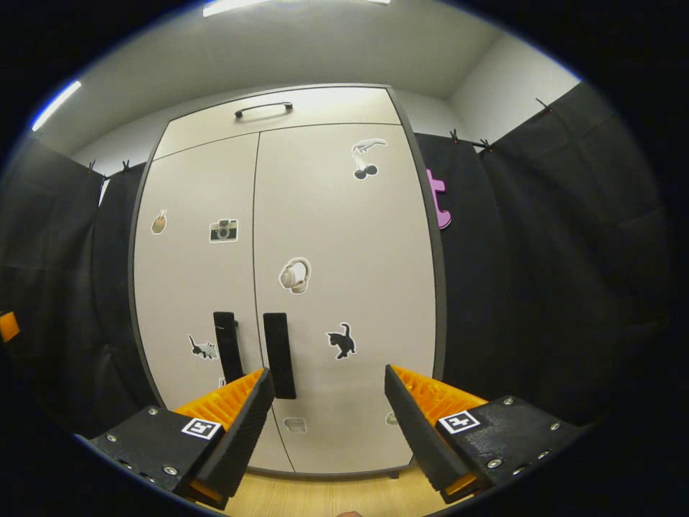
What's the camera depth reading for the beige double-door shoe cabinet at pixel (293, 215)? Roughly is fine.
Answer: 329 mm.
Determine whether the black vertical handle at pixel (278, 355) is positioned at a distance of less than 200 mm from the camera. (yes/no)
Answer: No.
Which of the spot at pixel (263, 156) and the spot at pixel (522, 274) is at the front, depth-wise?
Answer: The spot at pixel (263, 156).
Judging by depth only, is the spot at pixel (363, 434) nearer to the viewer than the spot at pixel (176, 197)? (yes/no)
Answer: Yes.
From the spot at pixel (176, 197), how far is the black vertical handle at pixel (278, 355)? Roughly is fine.
Answer: 364 mm.
Checking: how far is the spot at pixel (465, 177) from my camera right now? Roughly is fine.
Answer: 965 mm.
What's the range from the camera to the spot at pixel (291, 155)? Roughly is fine.
Answer: 346 mm.
Estimate how far from the lens the spot at pixel (221, 154) is. Roughly is fine.
Answer: 348 mm.
